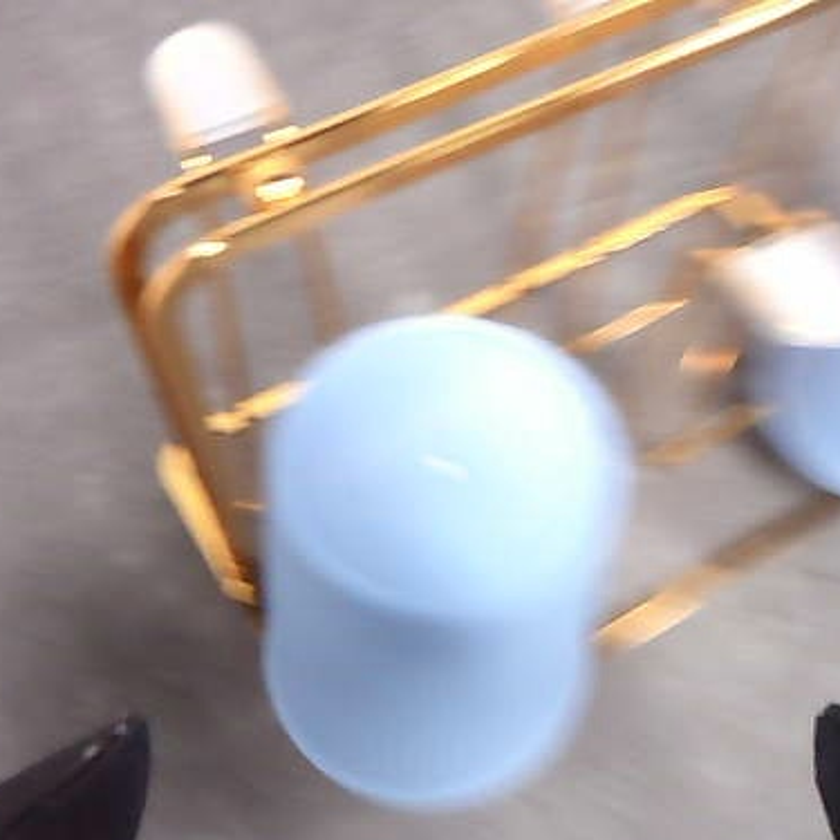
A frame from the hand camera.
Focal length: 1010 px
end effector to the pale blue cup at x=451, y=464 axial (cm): 5.2
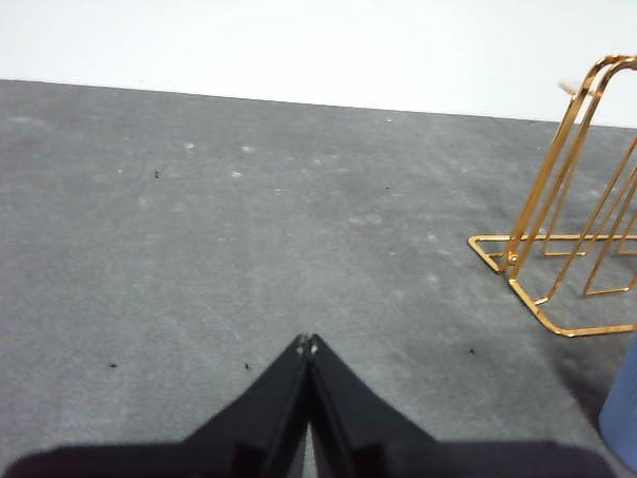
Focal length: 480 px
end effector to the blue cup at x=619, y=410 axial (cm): 9.6
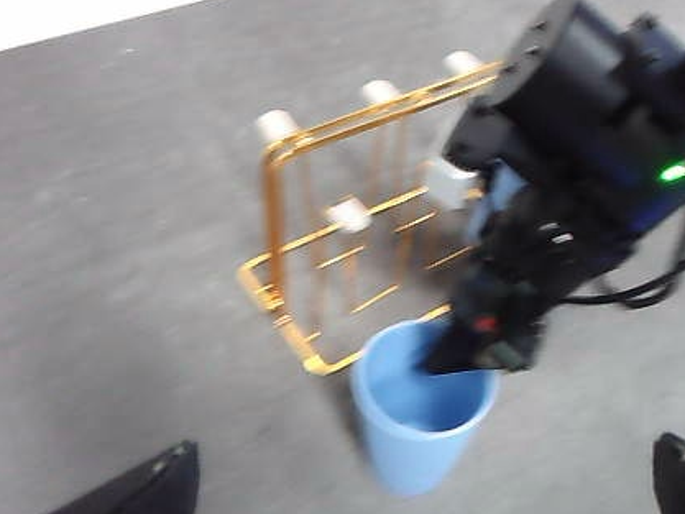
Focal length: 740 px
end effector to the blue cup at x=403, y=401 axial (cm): 33.6
